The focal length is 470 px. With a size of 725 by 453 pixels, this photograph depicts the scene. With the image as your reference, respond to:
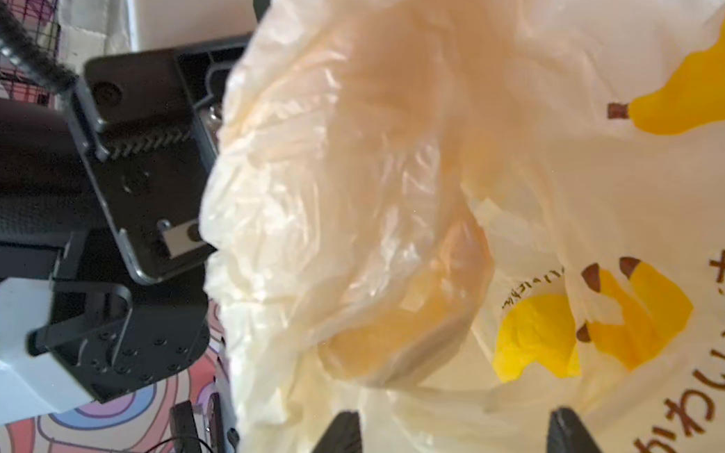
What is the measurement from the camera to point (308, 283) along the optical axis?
4.16 inches

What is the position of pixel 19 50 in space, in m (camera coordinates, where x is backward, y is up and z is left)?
(-0.179, 0.058, 0.114)

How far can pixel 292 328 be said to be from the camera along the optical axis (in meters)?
0.11

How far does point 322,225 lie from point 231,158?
0.03m

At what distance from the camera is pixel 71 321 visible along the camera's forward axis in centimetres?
26.5

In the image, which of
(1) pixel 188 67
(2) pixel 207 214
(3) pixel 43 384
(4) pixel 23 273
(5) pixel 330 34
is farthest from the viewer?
(3) pixel 43 384

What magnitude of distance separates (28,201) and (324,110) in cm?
16.8

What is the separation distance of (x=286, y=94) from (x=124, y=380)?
0.772 ft

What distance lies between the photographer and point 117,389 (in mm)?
288

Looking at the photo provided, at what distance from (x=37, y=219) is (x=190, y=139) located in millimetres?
81

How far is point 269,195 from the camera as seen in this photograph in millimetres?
105

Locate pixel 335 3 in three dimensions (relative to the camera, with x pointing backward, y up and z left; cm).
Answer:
(-9.4, 4.3, 0.5)

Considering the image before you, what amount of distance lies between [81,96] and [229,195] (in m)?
0.08

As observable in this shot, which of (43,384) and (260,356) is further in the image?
(43,384)

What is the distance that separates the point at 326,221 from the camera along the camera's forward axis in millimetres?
102

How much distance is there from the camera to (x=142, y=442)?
0.80m

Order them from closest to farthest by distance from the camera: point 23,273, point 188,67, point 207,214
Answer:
1. point 207,214
2. point 188,67
3. point 23,273

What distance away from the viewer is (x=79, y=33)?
16.72 inches

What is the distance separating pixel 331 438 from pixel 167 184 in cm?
11.8

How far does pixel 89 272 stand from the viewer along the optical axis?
0.25m

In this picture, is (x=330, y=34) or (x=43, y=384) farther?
(x=43, y=384)

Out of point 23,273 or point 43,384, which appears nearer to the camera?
point 23,273

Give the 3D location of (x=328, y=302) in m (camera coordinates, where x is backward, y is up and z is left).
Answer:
(-0.108, -0.015, 0.006)
